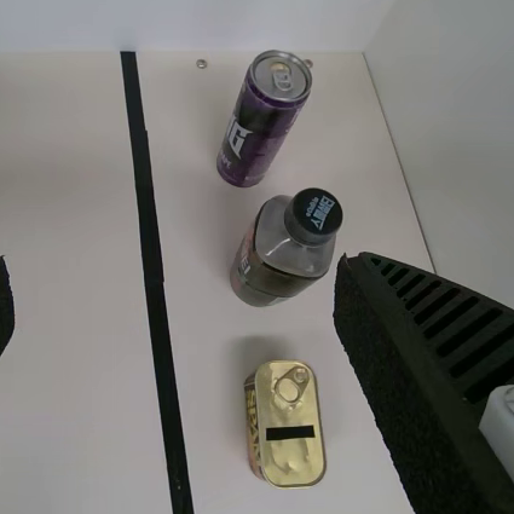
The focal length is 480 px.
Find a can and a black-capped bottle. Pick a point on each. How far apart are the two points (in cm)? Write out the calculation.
Can: pixel (275, 90), depth ≈ 39.8 cm
Black-capped bottle: pixel (286, 249), depth ≈ 36.5 cm
Gap across the image ≈ 13.3 cm
Depth gap = 39.8 − 36.5 = 3.3 cm
Total distance = √(gap across the image² + depth gap²) = √(13.3² + 3.3²) = 13.7 cm
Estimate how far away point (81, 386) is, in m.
0.427
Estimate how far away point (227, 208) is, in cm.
51.8
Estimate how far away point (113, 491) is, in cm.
39.9
